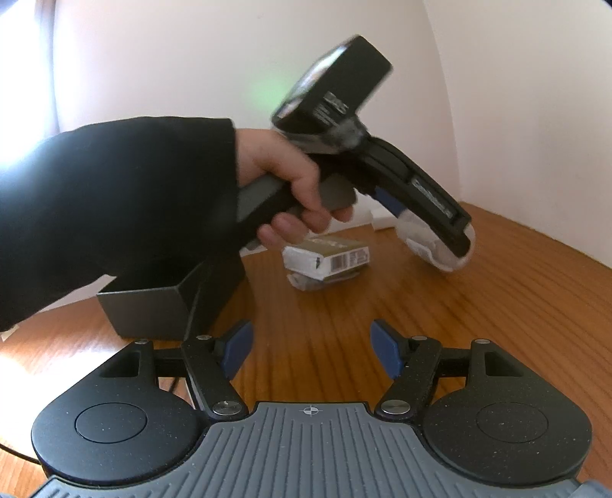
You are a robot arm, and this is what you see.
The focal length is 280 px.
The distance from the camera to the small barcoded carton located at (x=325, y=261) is 25.6 centimeters.
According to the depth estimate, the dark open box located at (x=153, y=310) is 24.3 centimeters from the camera.
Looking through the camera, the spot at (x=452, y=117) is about 39.0 centimeters away.
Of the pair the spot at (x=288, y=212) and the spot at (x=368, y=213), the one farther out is the spot at (x=368, y=213).
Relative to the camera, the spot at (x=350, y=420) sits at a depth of 5.2 centimeters.
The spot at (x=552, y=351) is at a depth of 13.8 centimeters.
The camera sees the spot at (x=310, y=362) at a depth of 20.1 centimeters.
